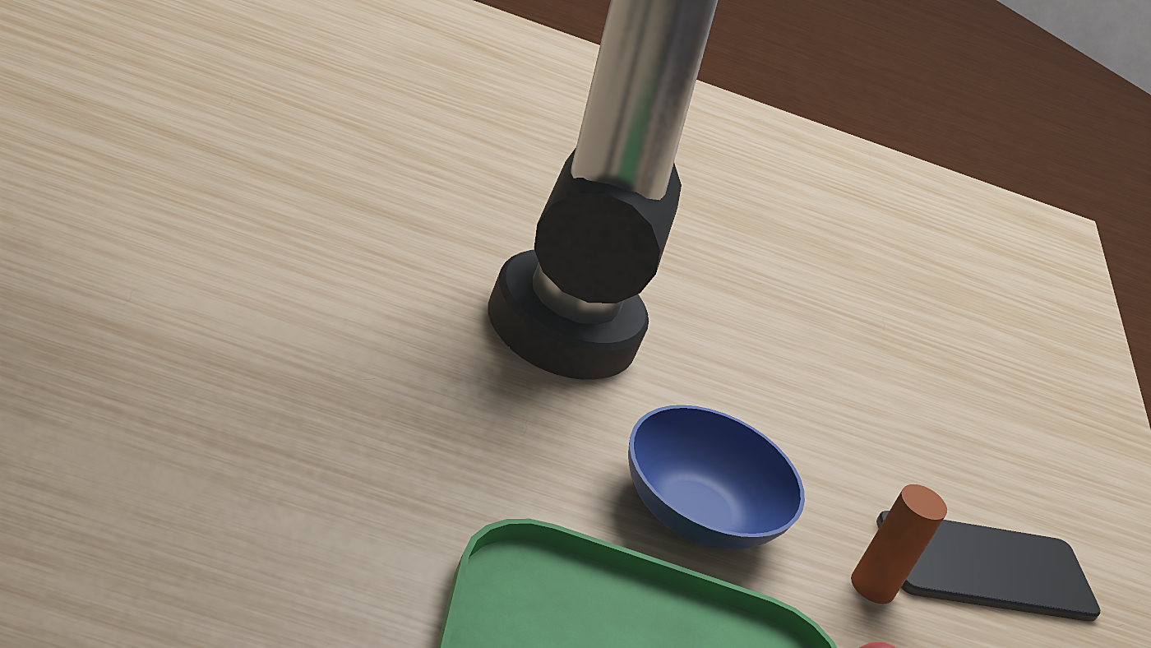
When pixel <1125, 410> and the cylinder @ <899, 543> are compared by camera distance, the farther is pixel <1125, 410>.
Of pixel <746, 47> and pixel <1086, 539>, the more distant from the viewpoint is pixel <746, 47>.
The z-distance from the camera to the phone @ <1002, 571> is 1.3 m.
